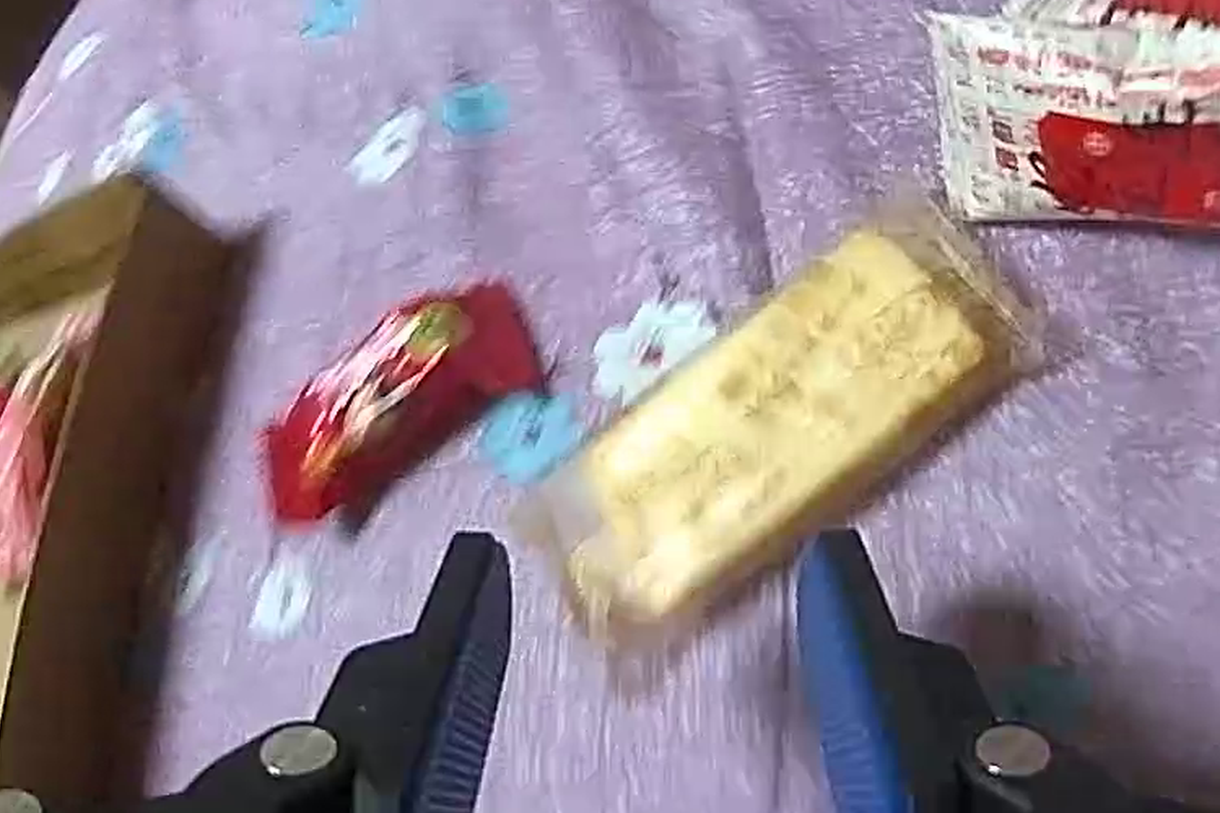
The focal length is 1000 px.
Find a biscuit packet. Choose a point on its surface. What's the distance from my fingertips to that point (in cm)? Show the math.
Where the fingertips would meet: pixel (655, 577), depth ≈ 12.9 cm
Biscuit packet: pixel (783, 407), depth ≈ 15.5 cm
Forward = object depth - fingertip depth = 15.5 - 12.9 = 2.6 cm
Right of the fingertips ≈ 2.0 cm
Down from the fingertips ≈ -2.0 cm
Straight-line distance = √(forward² + right² + down²) = √(2.6² + 2.0² + (-2.0)²) = 3.8 cm
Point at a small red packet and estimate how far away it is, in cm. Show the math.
Position in the image: (405, 404)
Opposite edges: (350, 346), (430, 457)
Size in the image = √((430 - 350)² + (457 - 346)²) = 137 px
True size ≈ 2.8 cm
Depth = focal length · true size / size in the image = 1000 · 2.8 / 137 = 20.4 cm
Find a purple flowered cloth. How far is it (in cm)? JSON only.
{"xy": [601, 28], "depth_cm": 23.1}
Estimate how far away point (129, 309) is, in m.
0.240
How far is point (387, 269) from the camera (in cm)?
23.6
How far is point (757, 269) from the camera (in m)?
0.182
